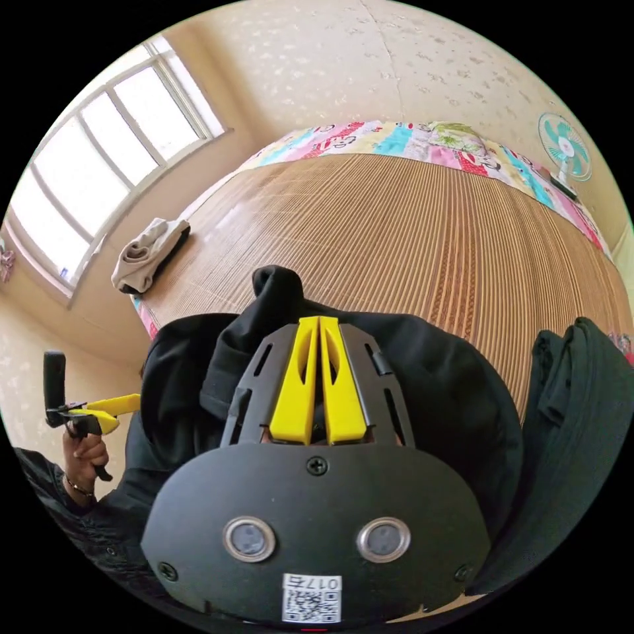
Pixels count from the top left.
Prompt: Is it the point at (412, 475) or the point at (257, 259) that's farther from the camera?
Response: point at (257, 259)

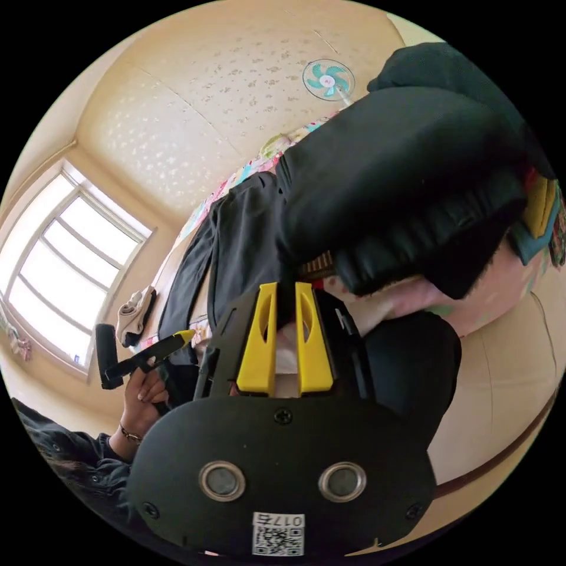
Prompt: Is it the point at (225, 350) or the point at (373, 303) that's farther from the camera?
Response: point at (373, 303)

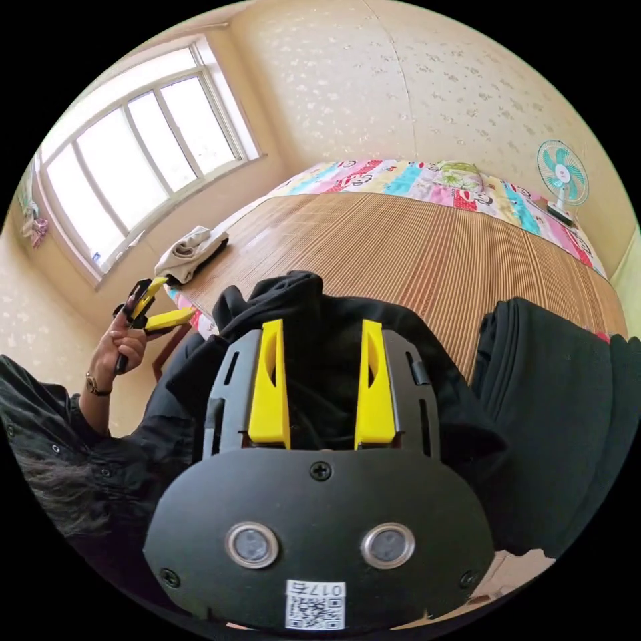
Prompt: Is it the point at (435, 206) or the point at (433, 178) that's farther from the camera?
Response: point at (433, 178)

